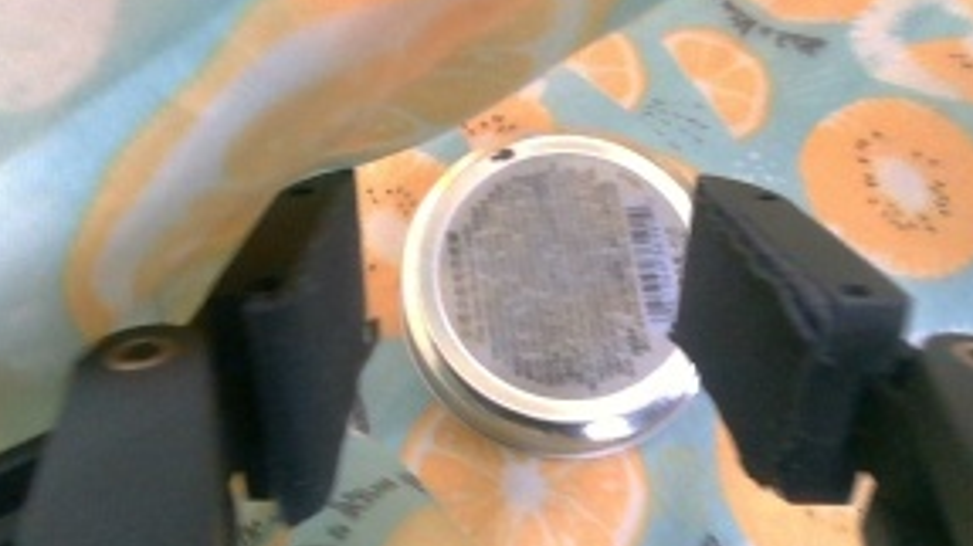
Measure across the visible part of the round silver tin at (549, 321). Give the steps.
Physical size ≈ 6.7 cm
Opposite edges: (540, 136), (556, 455)
Size in the image = √((556 - 540)² + (455 - 136)²) = 319 px
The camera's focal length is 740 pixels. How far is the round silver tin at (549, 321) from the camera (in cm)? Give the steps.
Distance = focal length · physical size / size in the image = 740 · 6.7 / 319 = 15.5 cm
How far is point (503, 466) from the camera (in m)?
0.159
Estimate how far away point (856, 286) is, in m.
0.080
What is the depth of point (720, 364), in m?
0.100
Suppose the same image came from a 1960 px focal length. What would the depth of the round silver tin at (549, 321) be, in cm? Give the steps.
Distance = focal length · physical size / size in the image = 1960 · 6.7 / 319 = 41.2 cm
